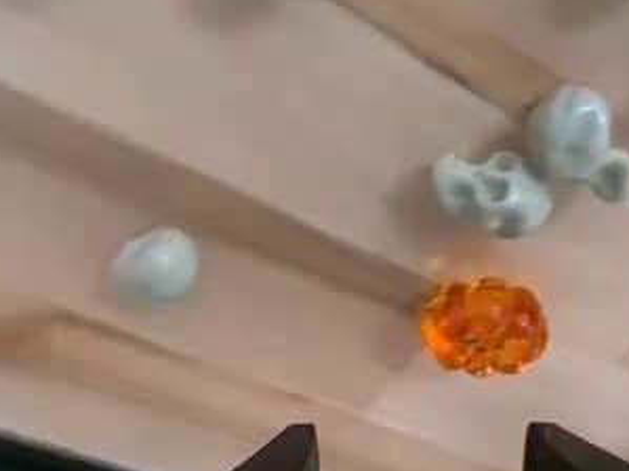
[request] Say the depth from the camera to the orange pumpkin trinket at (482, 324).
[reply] 12.2 cm.
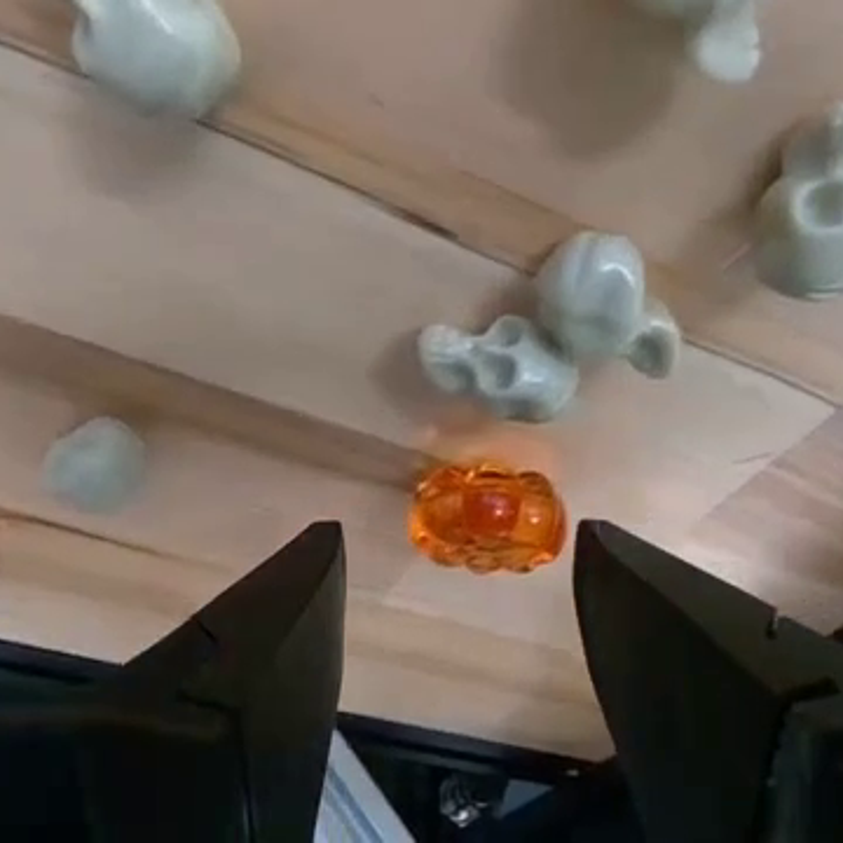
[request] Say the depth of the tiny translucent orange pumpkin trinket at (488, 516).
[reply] 10.8 cm.
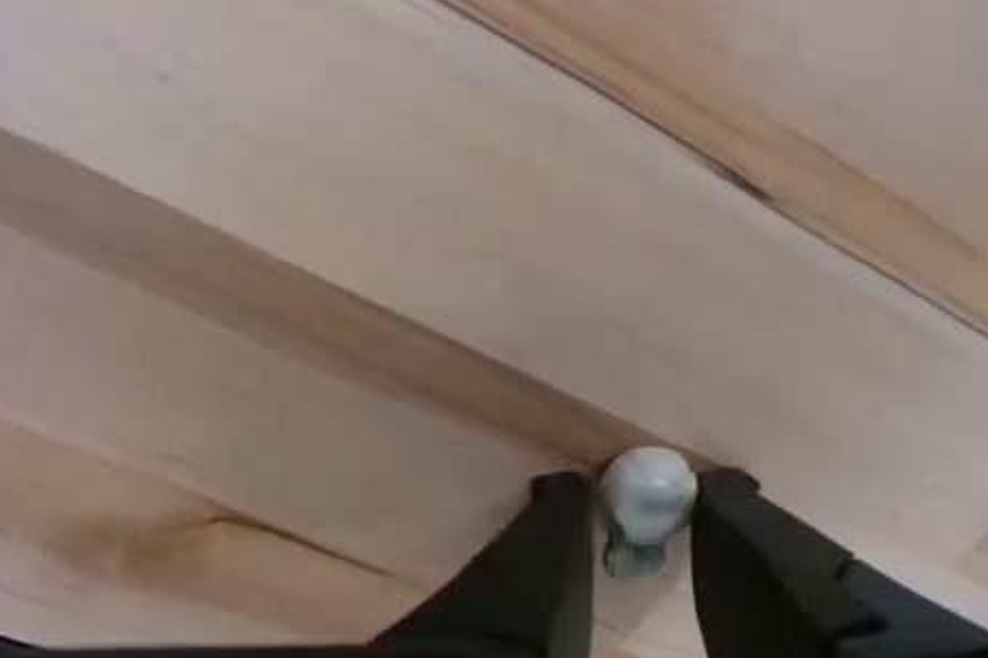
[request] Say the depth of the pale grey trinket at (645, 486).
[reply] 8.5 cm.
